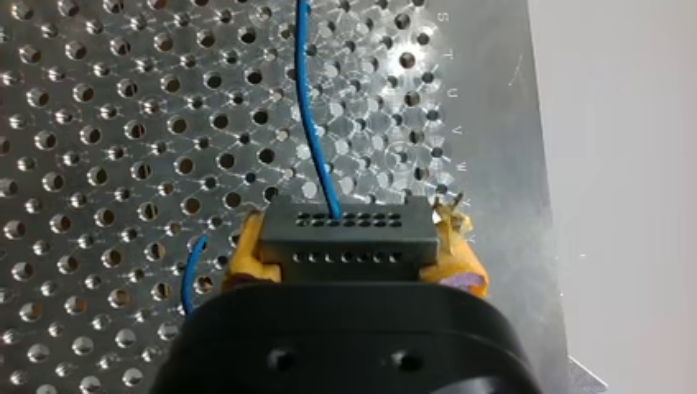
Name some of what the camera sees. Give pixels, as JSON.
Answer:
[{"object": "connector", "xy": [346, 235]}, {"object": "blue cable", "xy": [308, 115]}]

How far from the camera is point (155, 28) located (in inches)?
9.58

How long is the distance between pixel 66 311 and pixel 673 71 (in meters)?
0.376

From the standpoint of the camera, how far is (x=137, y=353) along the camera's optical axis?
0.246 m

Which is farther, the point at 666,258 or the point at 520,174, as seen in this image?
the point at 666,258

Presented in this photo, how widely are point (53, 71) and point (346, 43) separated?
0.144 metres

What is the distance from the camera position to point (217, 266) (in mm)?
253

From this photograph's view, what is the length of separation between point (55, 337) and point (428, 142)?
0.213 metres

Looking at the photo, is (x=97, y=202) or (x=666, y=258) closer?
(x=97, y=202)

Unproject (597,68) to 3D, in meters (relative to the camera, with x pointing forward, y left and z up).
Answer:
(0.302, -0.153, 0.082)

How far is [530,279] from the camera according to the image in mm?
282

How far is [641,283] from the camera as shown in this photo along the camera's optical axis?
0.316 metres

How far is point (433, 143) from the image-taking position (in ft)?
0.889

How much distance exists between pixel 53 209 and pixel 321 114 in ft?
0.455

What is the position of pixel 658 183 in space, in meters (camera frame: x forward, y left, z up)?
(0.315, -0.199, 0.012)

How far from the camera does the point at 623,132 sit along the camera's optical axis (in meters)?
0.309

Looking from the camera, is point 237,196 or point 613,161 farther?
point 613,161

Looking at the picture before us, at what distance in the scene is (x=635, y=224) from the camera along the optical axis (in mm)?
313
